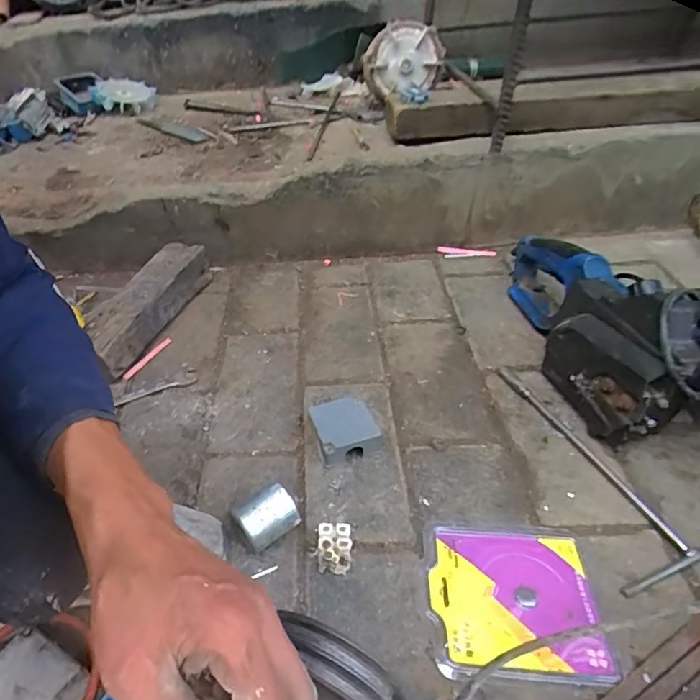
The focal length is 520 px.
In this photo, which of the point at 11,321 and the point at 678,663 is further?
the point at 678,663

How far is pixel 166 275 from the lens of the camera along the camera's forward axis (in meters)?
0.86

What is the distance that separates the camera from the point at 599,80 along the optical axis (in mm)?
884

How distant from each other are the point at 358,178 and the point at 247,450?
1.765 ft

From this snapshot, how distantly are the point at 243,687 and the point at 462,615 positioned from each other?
32.8 centimetres

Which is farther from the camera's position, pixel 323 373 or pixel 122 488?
pixel 323 373

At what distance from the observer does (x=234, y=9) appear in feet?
4.42

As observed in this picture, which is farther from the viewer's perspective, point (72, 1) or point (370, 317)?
point (72, 1)

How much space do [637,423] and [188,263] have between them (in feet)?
2.29

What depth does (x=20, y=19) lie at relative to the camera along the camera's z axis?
1.32 m

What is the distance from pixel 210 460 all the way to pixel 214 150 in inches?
26.19

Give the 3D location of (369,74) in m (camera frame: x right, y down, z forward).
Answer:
(0.036, -0.610, 1.161)

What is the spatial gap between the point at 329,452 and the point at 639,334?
0.36m

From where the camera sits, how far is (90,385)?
0.32 meters

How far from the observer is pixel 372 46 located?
3.684ft

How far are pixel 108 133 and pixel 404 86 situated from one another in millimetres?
675

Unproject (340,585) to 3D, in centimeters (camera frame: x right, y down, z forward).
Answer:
(-1.2, 23.5, 51.7)

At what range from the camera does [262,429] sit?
0.67 metres

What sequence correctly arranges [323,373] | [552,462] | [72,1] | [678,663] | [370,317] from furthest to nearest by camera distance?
[72,1]
[370,317]
[323,373]
[552,462]
[678,663]

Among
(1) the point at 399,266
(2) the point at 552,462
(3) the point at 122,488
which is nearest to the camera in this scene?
(3) the point at 122,488

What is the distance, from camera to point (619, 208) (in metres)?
0.99

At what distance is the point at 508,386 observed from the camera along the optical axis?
0.73 m

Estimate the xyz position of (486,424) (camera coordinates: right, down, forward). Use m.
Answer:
(0.169, 0.095, 0.684)
